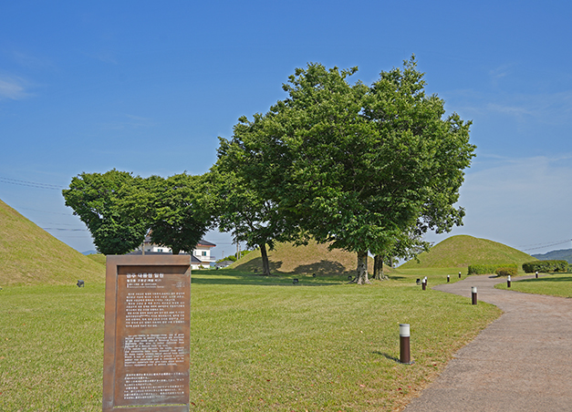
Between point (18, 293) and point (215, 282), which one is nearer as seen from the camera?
point (18, 293)

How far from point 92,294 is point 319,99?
19480mm

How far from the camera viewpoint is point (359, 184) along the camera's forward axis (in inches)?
1176

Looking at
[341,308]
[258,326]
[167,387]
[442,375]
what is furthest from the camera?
[341,308]

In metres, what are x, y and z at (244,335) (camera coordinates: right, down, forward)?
(-1.09, 3.46, 11.36)

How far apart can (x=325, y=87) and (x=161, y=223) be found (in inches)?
1489

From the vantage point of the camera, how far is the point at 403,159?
1040 inches

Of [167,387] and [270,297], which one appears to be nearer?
[167,387]

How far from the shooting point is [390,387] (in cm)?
697

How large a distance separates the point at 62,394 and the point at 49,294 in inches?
733

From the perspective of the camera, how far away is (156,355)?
5.37 metres

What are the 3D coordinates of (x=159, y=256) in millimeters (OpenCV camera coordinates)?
(-1587, 634, 5348)

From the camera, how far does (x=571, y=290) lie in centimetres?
2539

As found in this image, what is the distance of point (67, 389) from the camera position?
6887mm

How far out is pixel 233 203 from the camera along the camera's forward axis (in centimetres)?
4647

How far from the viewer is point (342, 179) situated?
2923 centimetres

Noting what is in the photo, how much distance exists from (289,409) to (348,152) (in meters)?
23.4

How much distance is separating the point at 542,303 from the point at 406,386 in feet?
49.5

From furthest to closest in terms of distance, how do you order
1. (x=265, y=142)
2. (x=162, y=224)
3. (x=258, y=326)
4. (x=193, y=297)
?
(x=162, y=224) > (x=265, y=142) > (x=193, y=297) > (x=258, y=326)

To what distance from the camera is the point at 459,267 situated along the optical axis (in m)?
74.5

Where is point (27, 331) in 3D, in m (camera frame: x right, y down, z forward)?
(-7.16, 3.48, 11.86)

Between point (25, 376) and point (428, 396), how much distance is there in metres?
6.90

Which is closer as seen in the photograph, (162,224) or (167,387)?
(167,387)
